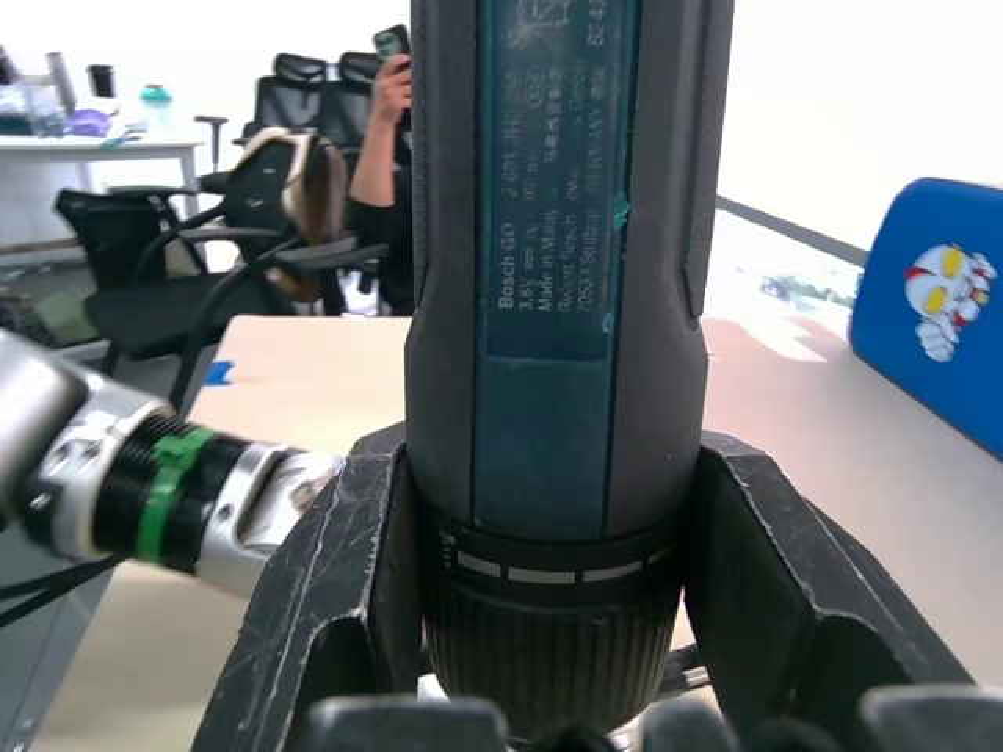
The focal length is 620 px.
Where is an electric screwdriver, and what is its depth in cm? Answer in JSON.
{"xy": [569, 116], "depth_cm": 6.0}
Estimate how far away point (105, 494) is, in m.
0.201
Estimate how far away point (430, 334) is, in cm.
6.9
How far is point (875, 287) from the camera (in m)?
0.629
